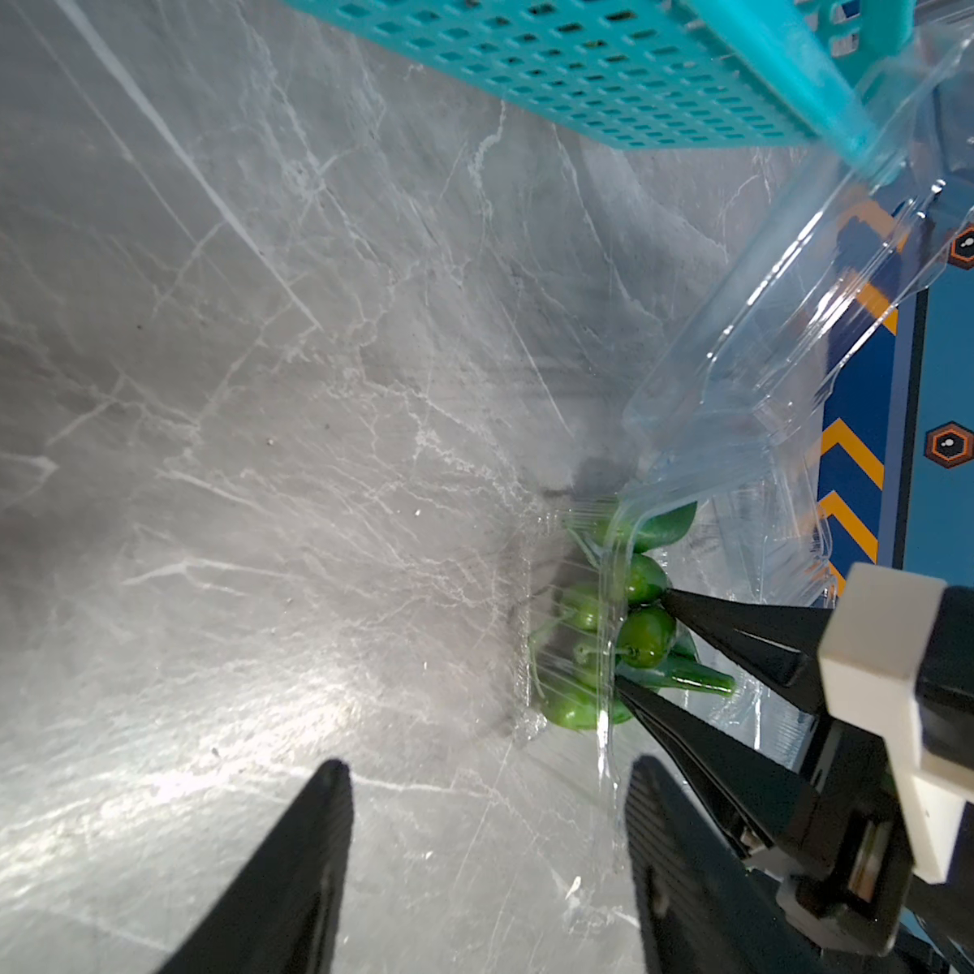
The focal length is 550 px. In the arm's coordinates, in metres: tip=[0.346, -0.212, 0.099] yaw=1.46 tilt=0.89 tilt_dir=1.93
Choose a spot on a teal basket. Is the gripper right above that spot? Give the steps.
Teal basket: pixel (654, 92)
Going straight down, the gripper lands at: (273, 652)
Gap right in the image ≈ 0.095 m
Gap up in the image ≈ 0.150 m
Image right, in the arm's axes = (cos(yaw), sin(yaw)) = (cos(1.46), sin(1.46)) = (0.111, 0.994)
Image up, in the arm's axes = (-sin(yaw), cos(yaw)) = (-0.994, 0.111)
Move = gap right × image right + gap up × image up = 0.095 × (0.111, 0.994) + 0.150 × (-0.994, 0.111) = (-0.139, 0.111) m
New position = tip + move = (0.346, -0.212) + (-0.139, 0.111) = (0.207, -0.101) m
Length of the move = √((-0.139)² + 0.111²) = 0.178 m
Lined up (within 0.02 m)? 0.178 ≥ 0.02, so no
